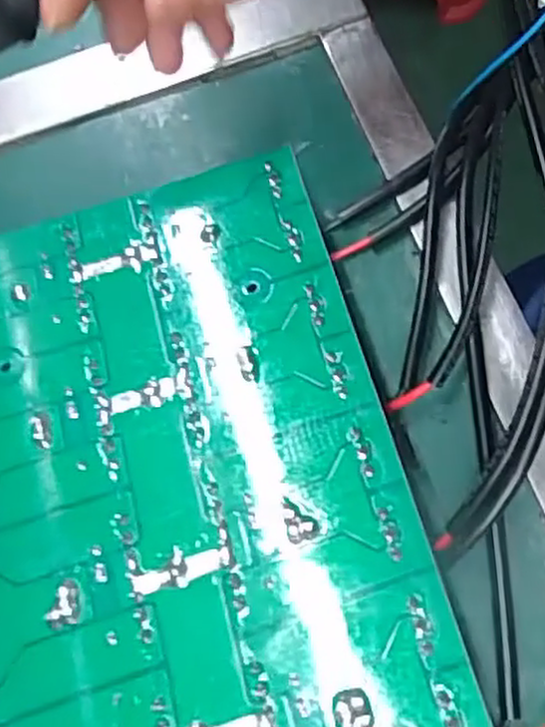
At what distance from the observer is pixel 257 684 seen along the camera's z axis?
0.20 metres

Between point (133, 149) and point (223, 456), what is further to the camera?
point (133, 149)

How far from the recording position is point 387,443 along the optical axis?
20.8 cm

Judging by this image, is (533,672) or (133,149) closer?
(533,672)

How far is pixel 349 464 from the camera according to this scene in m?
0.21

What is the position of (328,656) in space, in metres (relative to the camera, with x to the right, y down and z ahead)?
(0.016, 0.072, 0.198)

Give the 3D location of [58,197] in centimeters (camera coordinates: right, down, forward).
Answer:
(-8.7, -7.0, 30.4)

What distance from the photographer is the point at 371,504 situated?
20.4 cm

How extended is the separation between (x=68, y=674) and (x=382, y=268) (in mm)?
163

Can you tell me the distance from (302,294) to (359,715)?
4.39 inches

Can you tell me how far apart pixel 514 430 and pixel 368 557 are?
0.06 meters

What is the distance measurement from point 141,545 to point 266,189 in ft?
0.36

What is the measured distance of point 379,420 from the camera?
21.0 cm

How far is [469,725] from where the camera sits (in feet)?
0.61

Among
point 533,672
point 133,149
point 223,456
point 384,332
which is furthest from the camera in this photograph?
point 133,149

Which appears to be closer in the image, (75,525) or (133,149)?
(75,525)

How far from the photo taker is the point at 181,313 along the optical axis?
22.7 cm

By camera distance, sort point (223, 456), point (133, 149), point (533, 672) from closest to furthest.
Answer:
point (223, 456)
point (533, 672)
point (133, 149)

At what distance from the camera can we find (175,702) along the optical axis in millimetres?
201

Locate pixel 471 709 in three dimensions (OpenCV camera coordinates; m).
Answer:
(0.050, 0.083, 0.189)

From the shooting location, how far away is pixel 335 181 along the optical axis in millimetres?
288

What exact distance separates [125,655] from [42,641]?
22 mm
